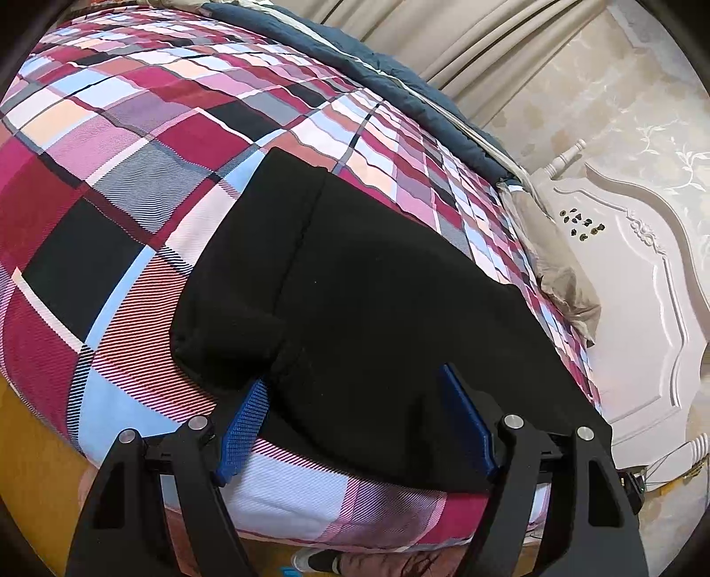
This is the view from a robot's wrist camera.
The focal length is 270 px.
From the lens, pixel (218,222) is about 12.7 cm away.
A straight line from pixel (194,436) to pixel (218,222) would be 10.7 cm long.
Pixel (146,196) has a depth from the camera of 10.5 cm.
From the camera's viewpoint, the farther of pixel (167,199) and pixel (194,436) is pixel (167,199).
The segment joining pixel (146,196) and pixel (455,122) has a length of 89.8 cm.
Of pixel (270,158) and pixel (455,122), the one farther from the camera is pixel (455,122).
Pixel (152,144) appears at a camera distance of 11.7 cm.
